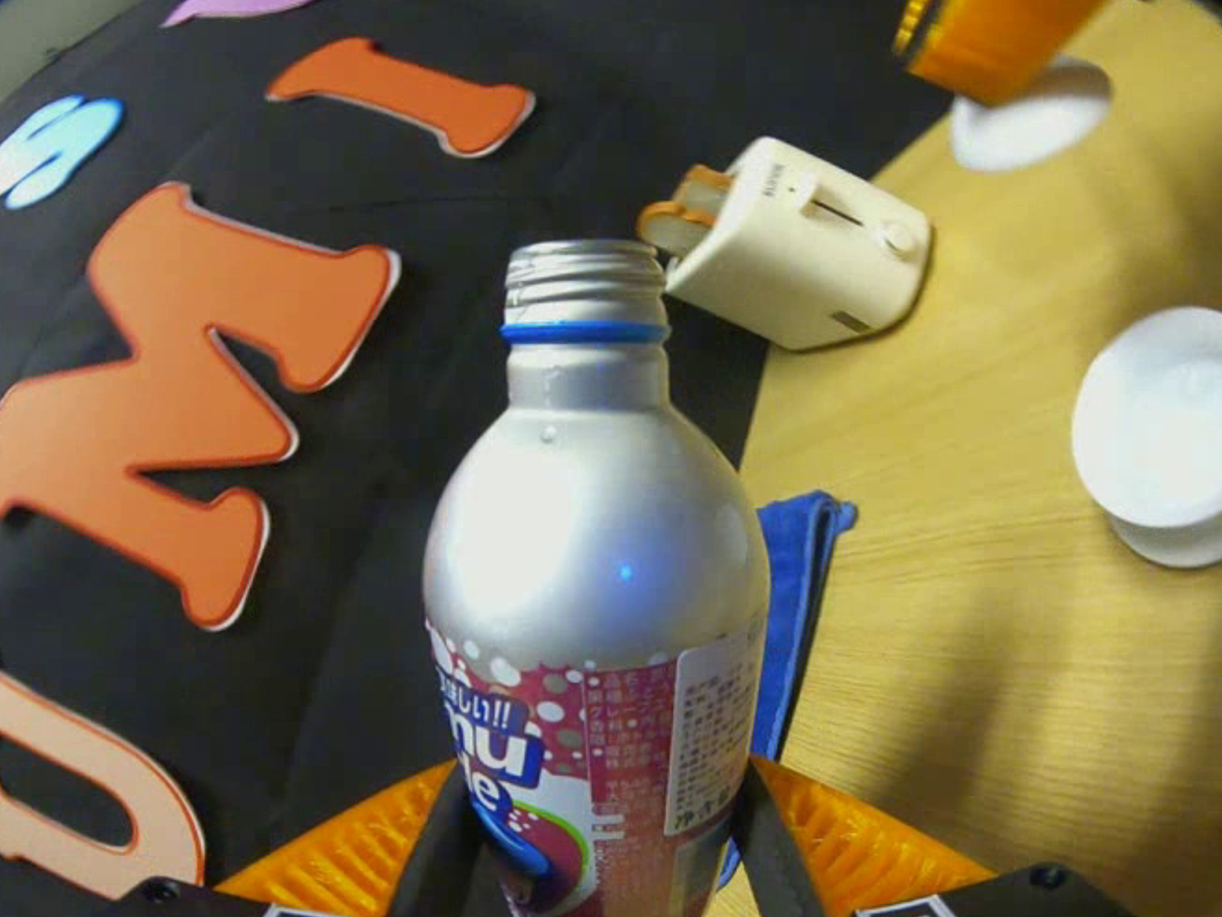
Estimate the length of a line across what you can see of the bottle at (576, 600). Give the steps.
Real size ≈ 5.5 cm
Opposite edges: (425, 600), (767, 600)
Apparent size = 767 - 425 = 342 px
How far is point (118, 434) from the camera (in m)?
0.328
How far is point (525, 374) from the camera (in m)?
0.090
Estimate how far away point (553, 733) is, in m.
0.088
